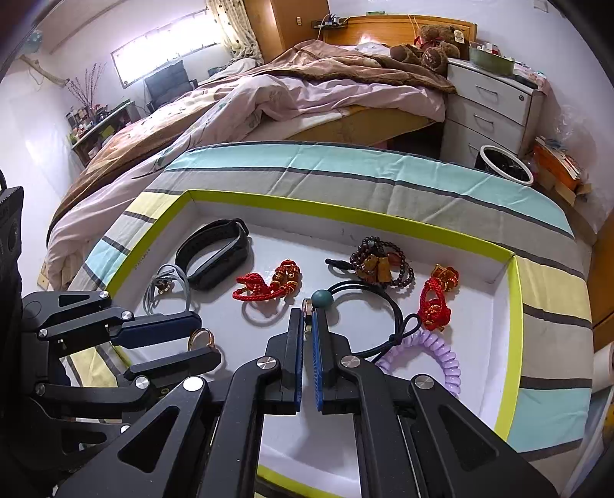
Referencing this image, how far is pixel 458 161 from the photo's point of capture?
2.934 feet

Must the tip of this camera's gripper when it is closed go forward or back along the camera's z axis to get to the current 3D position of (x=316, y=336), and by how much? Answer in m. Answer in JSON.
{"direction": "back", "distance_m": 0.033}

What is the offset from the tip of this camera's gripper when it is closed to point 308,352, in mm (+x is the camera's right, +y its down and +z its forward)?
(1, 19, 1)

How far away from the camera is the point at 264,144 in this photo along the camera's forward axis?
286 mm

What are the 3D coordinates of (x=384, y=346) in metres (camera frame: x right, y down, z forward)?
(0.042, 0.047, 0.113)

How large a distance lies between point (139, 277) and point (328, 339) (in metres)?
0.18

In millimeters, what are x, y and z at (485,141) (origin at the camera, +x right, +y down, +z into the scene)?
(770, -494, 694)

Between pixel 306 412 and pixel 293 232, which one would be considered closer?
pixel 306 412

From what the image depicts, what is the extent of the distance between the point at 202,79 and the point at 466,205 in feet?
9.44

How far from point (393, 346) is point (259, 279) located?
8.7 cm

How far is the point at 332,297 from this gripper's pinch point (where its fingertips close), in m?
0.02

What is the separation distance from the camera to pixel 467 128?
2.417ft

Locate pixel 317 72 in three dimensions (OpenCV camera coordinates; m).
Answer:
(0.045, -0.673, 0.666)

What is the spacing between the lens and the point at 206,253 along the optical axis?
7.50 inches

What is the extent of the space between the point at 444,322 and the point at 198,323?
145mm

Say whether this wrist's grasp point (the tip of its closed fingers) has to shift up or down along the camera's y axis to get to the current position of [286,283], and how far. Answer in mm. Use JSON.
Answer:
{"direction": "up", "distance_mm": 19}

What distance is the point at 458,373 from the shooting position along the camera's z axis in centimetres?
9.6

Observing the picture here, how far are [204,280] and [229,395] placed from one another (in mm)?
111

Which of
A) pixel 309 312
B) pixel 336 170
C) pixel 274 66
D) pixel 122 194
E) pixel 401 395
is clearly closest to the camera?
pixel 401 395

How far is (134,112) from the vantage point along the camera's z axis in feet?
5.21

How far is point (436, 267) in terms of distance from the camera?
129mm

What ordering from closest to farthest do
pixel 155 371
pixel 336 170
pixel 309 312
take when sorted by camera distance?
1. pixel 155 371
2. pixel 309 312
3. pixel 336 170

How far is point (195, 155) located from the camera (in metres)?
0.33

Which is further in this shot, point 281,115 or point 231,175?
point 281,115

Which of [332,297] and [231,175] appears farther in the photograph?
[231,175]

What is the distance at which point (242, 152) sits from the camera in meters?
0.29

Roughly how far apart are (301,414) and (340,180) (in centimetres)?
19.8
